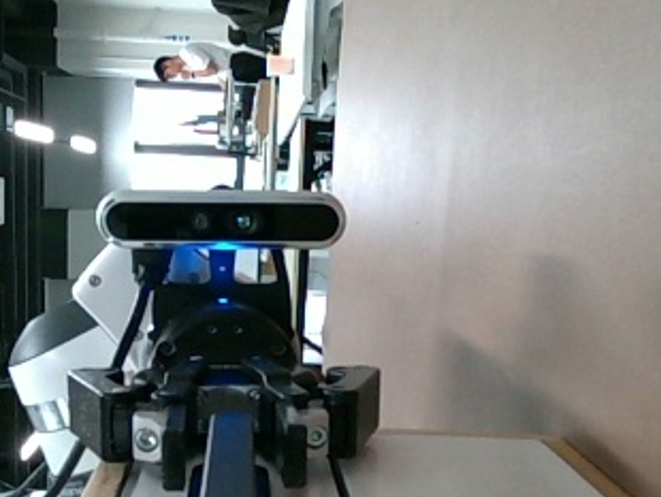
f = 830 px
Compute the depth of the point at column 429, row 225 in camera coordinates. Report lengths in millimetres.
The depth is 687 millimetres.
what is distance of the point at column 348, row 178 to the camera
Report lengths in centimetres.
It's about 117.4 centimetres away.
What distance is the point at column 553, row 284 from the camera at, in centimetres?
The camera is 41.9 centimetres from the point at column 553, row 284.
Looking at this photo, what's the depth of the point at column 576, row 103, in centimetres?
41.0 centimetres.
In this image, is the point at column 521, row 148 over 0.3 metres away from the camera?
yes
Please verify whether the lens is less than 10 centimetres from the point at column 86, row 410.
no
